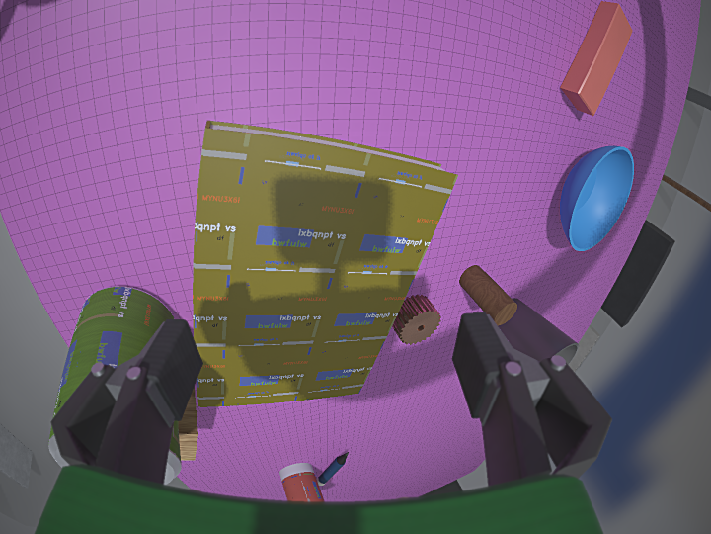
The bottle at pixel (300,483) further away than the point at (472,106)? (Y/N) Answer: Y.
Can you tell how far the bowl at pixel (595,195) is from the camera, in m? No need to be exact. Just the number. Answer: 0.30
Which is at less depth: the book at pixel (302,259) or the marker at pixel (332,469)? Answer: book
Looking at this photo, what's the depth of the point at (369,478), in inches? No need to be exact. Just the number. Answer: 23
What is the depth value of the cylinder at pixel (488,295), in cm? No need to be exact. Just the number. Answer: 27
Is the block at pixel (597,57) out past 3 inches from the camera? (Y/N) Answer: Y.
